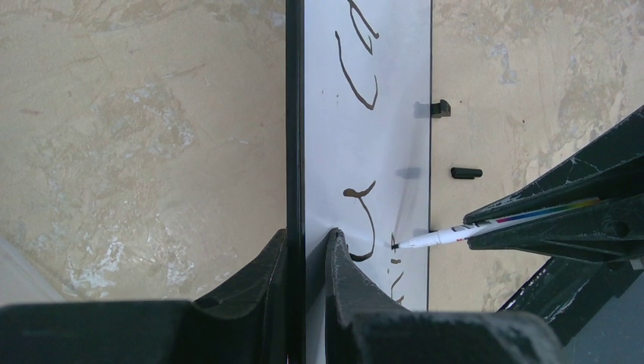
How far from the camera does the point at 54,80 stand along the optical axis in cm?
30.1

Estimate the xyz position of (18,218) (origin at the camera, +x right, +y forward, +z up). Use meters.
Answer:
(-0.285, 0.298, -0.031)

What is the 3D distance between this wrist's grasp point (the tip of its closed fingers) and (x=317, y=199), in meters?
0.02

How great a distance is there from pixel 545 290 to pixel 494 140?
0.23m

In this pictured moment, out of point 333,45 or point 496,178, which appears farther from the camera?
point 496,178

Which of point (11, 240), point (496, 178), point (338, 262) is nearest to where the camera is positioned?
point (338, 262)

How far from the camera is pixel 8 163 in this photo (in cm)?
29.5

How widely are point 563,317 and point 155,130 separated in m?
0.58

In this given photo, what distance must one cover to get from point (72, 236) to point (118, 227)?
0.04 meters

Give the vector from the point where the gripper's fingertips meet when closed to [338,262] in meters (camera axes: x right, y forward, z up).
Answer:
(0.012, -0.045, 0.000)

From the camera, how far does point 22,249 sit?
0.30 metres

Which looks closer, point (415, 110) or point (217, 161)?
point (415, 110)

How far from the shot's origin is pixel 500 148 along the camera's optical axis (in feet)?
1.41

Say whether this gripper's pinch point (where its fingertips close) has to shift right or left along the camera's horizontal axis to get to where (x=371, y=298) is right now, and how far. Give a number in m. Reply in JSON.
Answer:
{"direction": "right", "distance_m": 0.019}

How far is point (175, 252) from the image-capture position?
1.093 ft

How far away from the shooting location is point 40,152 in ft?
0.99

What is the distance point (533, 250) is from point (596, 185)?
5.7 cm

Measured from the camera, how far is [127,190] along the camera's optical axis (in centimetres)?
32.0

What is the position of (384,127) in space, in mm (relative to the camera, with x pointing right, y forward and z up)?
(39, 219, 39)

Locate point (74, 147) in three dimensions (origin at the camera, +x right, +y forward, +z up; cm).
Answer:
(-24.1, 30.7, 3.6)

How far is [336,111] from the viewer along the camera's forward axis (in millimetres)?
150

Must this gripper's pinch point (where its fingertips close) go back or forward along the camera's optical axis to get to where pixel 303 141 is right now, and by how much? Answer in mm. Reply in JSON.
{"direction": "back", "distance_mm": 26}

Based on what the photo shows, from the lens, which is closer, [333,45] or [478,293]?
[333,45]

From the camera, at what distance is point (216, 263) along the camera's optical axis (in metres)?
0.34

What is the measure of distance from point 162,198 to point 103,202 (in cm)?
5.3

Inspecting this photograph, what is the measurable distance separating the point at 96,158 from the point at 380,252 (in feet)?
0.93

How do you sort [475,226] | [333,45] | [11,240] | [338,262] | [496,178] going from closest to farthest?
[338,262] < [333,45] < [475,226] < [11,240] < [496,178]
